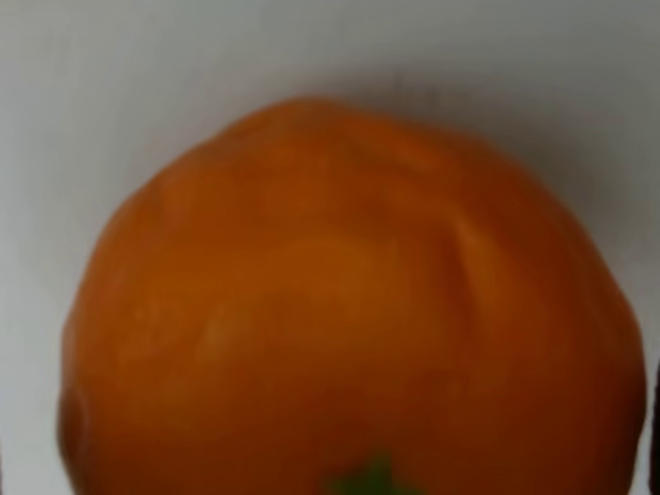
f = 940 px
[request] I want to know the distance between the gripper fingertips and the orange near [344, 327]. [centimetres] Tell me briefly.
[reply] The distance from the fingertips to the orange near [344, 327] is 2.1 cm.
